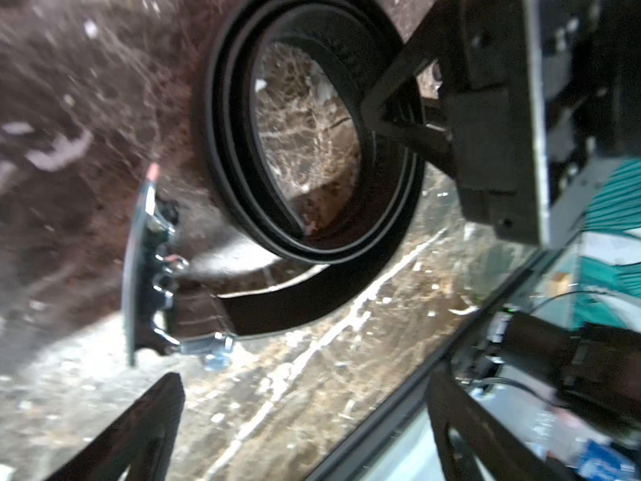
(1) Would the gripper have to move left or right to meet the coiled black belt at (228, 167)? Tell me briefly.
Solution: Compared with the jaws, the coiled black belt at (228, 167) is off to the left.
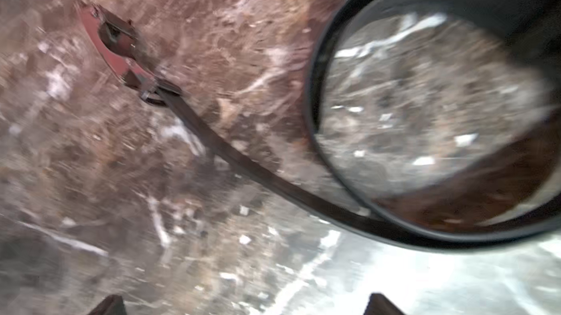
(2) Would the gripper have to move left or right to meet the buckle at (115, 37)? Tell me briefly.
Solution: Compared with the jaws, the buckle at (115, 37) is off to the left.
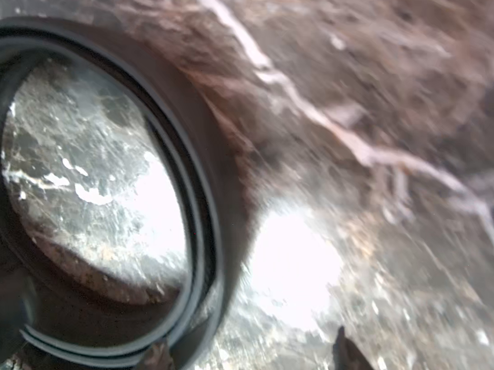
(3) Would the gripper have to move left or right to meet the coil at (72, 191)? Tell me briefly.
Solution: Compared with the jaws, the coil at (72, 191) is off to the left.
